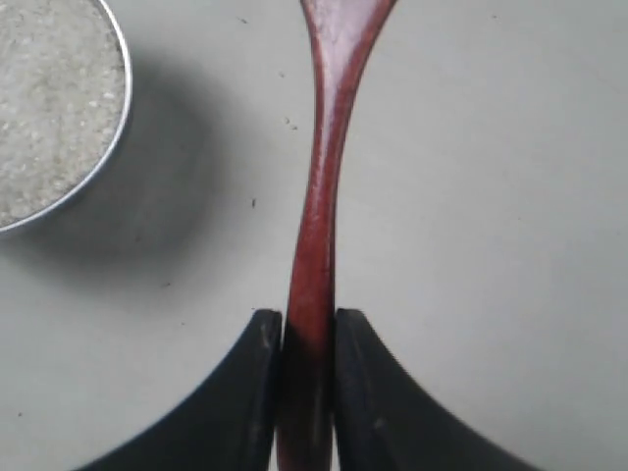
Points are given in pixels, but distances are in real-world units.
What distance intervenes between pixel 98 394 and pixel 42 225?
0.090 m

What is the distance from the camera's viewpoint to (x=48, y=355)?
24.0 centimetres

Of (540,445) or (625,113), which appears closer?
(540,445)

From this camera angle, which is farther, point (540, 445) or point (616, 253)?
point (616, 253)

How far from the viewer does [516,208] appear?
0.324 metres

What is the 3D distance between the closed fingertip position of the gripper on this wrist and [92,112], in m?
0.150

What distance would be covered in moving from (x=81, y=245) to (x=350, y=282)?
0.485ft

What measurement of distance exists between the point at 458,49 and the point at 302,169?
142mm

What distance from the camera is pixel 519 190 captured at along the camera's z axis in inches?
12.87

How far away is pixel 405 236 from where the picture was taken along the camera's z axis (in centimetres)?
30.0

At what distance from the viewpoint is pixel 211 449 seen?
0.205ft

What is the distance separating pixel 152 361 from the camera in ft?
0.827

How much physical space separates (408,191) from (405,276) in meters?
0.053

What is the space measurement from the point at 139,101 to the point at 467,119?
20.7 cm

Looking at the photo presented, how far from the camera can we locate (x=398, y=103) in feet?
1.025

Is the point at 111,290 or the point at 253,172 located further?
the point at 253,172

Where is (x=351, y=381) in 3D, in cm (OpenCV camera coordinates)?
(0.7, 3.0, 8.8)

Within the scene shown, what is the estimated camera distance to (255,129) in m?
0.285

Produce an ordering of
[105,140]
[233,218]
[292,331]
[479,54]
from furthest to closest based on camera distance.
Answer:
1. [479,54]
2. [233,218]
3. [105,140]
4. [292,331]

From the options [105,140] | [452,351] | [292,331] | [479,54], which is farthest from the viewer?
[479,54]

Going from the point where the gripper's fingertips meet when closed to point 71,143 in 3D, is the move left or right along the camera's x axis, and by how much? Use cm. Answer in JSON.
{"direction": "left", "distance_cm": 10.1}

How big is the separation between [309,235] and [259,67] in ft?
0.688

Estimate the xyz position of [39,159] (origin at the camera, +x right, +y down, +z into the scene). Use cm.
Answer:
(-11.1, -2.3, 19.9)

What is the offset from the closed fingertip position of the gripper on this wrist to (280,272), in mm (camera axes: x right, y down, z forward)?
(-18, 1, 156)

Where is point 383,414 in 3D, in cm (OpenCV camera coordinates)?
(1.1, 3.0, 7.3)

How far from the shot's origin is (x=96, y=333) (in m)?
0.247

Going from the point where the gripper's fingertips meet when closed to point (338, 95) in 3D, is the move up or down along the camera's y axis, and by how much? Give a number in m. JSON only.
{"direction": "up", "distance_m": 0.058}
